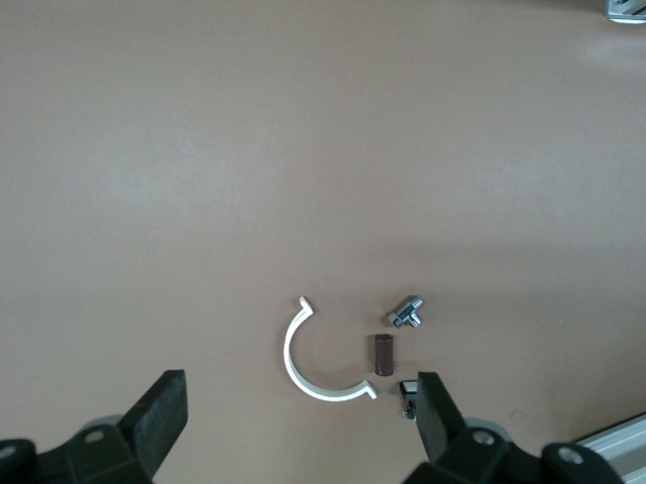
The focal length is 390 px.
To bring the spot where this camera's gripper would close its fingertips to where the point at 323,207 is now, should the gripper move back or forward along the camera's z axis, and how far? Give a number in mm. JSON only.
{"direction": "forward", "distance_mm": 446}

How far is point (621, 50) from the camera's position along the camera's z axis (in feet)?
2.002

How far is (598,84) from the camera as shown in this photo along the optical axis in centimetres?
61.3

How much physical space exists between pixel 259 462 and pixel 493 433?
0.640 meters

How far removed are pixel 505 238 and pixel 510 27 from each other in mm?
326

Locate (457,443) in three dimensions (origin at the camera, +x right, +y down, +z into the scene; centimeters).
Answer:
(3.6, 5.3, 10.5)

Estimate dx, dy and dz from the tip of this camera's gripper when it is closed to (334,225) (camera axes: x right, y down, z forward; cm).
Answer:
(2.4, -9.5, 45.0)

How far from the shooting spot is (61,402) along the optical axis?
24.37 inches

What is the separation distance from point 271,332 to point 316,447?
0.211 metres

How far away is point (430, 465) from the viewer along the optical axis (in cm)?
8.7

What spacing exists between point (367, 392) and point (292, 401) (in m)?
0.125

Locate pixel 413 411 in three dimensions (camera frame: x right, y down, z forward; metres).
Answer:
(0.143, 0.272, 0.639)

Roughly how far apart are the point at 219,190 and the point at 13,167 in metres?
0.306

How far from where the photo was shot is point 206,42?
1.893 feet

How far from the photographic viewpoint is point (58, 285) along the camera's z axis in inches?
23.66

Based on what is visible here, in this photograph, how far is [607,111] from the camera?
0.618 meters

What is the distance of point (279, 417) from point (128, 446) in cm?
57.4

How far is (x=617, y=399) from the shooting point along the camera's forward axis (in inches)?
26.38

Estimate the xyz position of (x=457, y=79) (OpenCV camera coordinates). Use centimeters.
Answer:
(20.3, -25.9, 60.1)

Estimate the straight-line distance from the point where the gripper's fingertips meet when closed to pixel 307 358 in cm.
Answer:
48.4

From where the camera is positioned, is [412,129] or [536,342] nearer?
[412,129]

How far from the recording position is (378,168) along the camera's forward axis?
60.9cm

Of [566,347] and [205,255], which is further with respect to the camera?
[566,347]

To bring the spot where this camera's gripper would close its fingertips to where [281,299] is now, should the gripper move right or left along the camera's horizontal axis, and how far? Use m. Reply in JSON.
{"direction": "left", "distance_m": 0.061}
